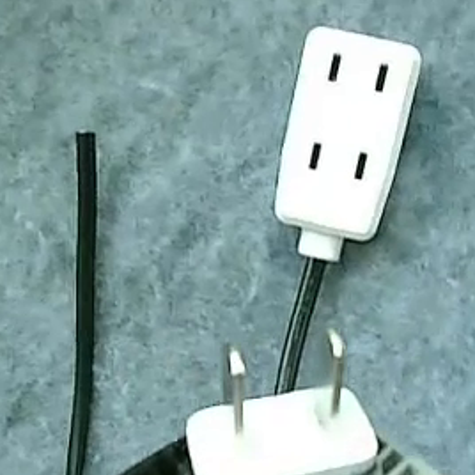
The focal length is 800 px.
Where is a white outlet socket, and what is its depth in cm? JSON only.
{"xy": [348, 132], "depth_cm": 20.3}
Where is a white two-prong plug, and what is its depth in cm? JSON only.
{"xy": [280, 438], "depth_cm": 11.1}
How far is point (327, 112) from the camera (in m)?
0.203
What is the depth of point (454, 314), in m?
0.226
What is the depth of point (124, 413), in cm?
23.9
